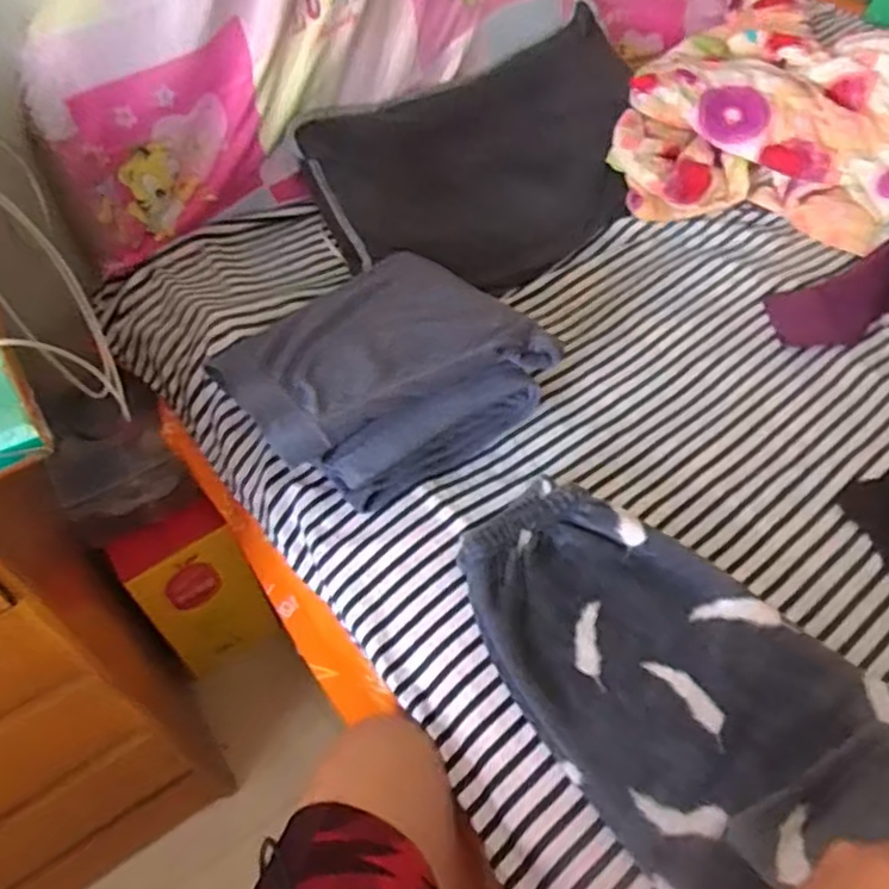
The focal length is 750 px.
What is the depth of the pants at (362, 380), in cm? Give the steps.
Endpoints: (274, 452), (521, 313)
True span ≈ 32.2 cm
Span in the image = √((521 − 274)² + (452 − 313)²) = 283 px
Depth = focal length × true span ÷ span in the image = 750 × 32.2 ÷ 283 = 85.3 cm
